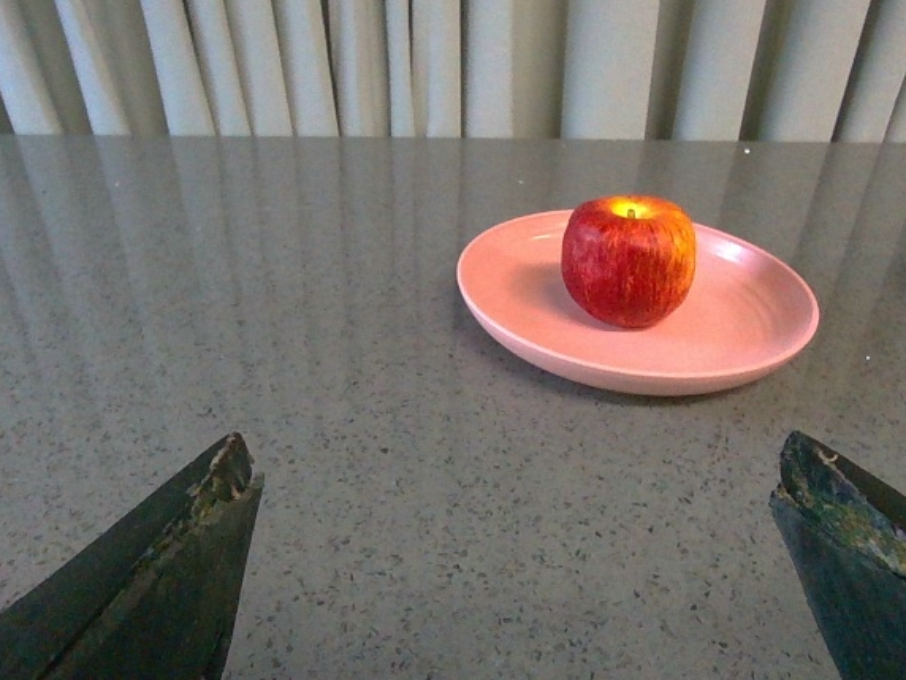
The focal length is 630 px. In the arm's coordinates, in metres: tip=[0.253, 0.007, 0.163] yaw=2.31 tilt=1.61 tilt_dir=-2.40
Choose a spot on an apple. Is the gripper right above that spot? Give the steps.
Apple: at (626, 259)
Going straight down, the gripper lands: below the picture
Error right in the picture ≈ 0.080 m
Error up in the picture ≈ 0.209 m
Picture right, in the arm's axes = (cos(yaw), sin(yaw)) = (cos(2.31), sin(2.31)) = (-0.674, 0.739)
Picture up, in the arm's axes = (-sin(yaw), cos(yaw)) = (-0.739, -0.674)
Move = error right × picture right + error up × picture up = 0.080 × (-0.674, 0.739) + 0.209 × (-0.739, -0.674) = (-0.208, -0.082) m
Target = tip + move = (0.253, 0.007) + (-0.208, -0.082) = (0.045, -0.075) m
Distance to move = √((-0.208)² + (-0.082)²) = 0.224 m
Lined up (within 0.02 m)? 0.224 ≥ 0.02, so no
